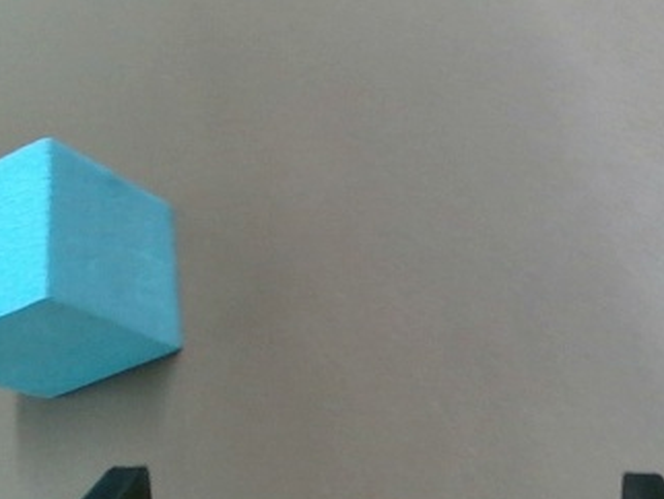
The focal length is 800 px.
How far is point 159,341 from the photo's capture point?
0.29 metres

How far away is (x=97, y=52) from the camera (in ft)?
1.24

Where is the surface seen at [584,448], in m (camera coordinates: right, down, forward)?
(0.071, 0.056, 0.220)

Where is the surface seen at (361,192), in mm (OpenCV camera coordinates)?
(11, -20, 284)

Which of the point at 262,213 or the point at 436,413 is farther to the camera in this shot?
the point at 262,213

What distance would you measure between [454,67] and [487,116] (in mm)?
26

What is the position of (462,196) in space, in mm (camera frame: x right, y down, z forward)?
(44, -18, 265)

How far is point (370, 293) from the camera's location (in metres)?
0.27

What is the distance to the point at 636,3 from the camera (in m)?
0.26

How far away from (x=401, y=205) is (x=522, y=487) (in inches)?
3.99

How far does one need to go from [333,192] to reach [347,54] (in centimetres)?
5.9

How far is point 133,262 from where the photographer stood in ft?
0.94

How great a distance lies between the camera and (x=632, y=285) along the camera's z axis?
0.747 feet

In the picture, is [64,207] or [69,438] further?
[69,438]

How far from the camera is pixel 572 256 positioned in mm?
240

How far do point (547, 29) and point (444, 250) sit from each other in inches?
3.43

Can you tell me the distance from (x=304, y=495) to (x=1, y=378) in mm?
113

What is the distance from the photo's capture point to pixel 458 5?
0.957ft

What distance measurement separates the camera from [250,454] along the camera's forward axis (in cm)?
27.1

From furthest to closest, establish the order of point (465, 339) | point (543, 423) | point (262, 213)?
point (262, 213) → point (465, 339) → point (543, 423)

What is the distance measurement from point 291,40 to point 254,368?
133mm

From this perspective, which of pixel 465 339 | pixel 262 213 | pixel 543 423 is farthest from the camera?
pixel 262 213

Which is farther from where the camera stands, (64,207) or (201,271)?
(201,271)
